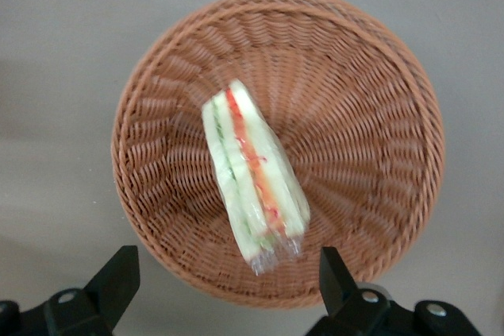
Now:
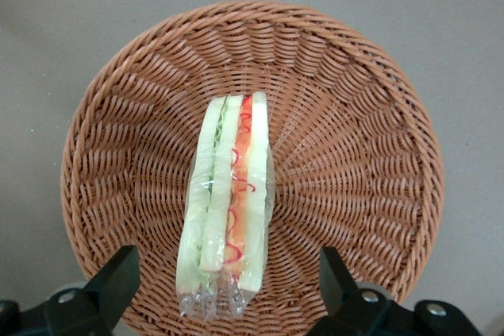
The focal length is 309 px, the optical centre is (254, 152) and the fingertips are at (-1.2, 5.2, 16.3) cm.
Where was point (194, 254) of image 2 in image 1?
[244, 229]
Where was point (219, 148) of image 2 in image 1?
[226, 143]
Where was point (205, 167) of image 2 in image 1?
[222, 163]
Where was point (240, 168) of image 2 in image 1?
[248, 149]
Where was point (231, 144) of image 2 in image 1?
[232, 134]
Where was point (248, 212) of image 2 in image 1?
[268, 179]
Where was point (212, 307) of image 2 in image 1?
[273, 260]
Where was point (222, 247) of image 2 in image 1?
[260, 214]
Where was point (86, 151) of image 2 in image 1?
[130, 171]
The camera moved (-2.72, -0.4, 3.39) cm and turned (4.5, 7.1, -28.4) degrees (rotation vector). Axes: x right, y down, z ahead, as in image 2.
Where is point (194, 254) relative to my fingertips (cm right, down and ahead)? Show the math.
In image 1: (244, 229)
Lens distortion: small
With the camera's turn undone = (244, 229) rotated by (-4.5, -7.1, 28.4) degrees = (163, 232)
Parallax in x = 163 − 194 = -31 px
Pixels from centre = 163 − 254 = -91 px
Depth = (focal length × move right − pixels from centre × move ahead) ÷ parallax = (309 × (-2.72) − (-91) × 3.39) ÷ (-31) = (-840.48 − (-308.49)) ÷ (-31) = -531.99 ÷ (-31) = 17.2 cm
Right of the camera = (x − centre x) × depth ÷ focal length = (194 − 254) × 17.2 ÷ 309 = -3.3 cm
Down from the camera = (y − centre y) × depth ÷ focal length = (254 − 152) × 17.2 ÷ 309 = 5.7 cm
Offset = (right, down, depth) − fingertips = (-3.3, 5.7, 17.2) − (-1.2, 5.2, 16.3) = (-2.1, 0.5, 0.9) cm
Between the fingers? maybe
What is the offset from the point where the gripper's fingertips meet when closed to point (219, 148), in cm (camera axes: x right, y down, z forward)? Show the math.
In image 1: (226, 143)
Lens distortion: small
With the camera's turn undone = (226, 143) rotated by (-4.5, -7.1, 28.4) degrees = (190, 145)
Parallax in x = 190 − 219 = -29 px
Pixels from centre = 190 − 254 = -64 px
Depth = (focal length × move right − pixels from centre × move ahead) ÷ parallax = (309 × (-2.72) − (-64) × 3.39) ÷ (-29) = (-840.48 − (-216.96)) ÷ (-29) = -623.52 ÷ (-29) = 21.5 cm
Right of the camera = (x − centre x) × depth ÷ focal length = (219 − 254) × 21.5 ÷ 309 = -2.4 cm
Down from the camera = (y − centre y) × depth ÷ focal length = (148 − 152) × 21.5 ÷ 309 = -0.3 cm
Offset = (right, down, depth) − fingertips = (-2.4, -0.3, 21.5) − (-1.2, 5.2, 16.3) = (-1.2, -5.5, 5.2) cm
Between the fingers? no
